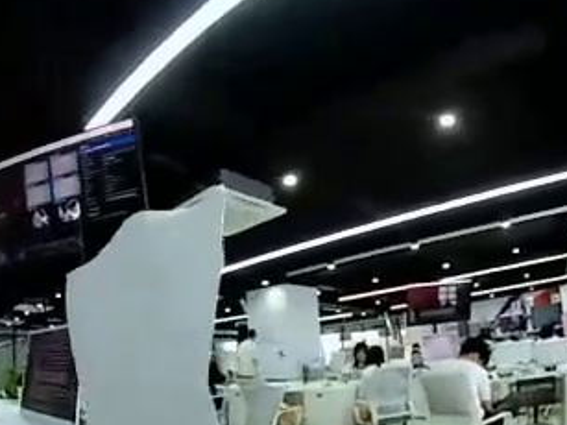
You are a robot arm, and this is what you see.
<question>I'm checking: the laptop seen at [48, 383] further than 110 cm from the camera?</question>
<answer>No</answer>
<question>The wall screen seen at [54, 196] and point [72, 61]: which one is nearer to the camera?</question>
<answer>wall screen seen at [54, 196]</answer>
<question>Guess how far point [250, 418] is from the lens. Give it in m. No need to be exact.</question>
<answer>2.16</answer>
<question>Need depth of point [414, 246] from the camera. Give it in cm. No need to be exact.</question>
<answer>546</answer>
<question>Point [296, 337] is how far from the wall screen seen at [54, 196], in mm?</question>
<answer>4883</answer>
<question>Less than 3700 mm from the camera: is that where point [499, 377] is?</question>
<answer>Yes</answer>
